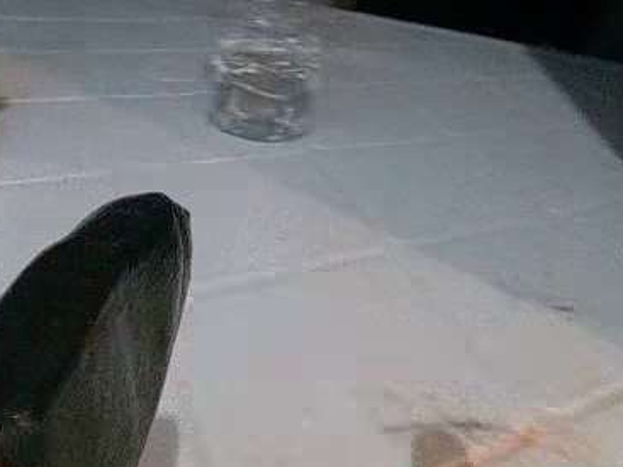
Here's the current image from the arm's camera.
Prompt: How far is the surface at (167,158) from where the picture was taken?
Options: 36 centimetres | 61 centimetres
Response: 36 centimetres

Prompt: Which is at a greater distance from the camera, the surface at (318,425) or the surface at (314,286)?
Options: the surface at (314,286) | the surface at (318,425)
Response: the surface at (314,286)

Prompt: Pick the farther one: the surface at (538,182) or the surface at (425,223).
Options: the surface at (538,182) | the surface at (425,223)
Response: the surface at (538,182)

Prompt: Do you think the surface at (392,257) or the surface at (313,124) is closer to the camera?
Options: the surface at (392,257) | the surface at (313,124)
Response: the surface at (392,257)

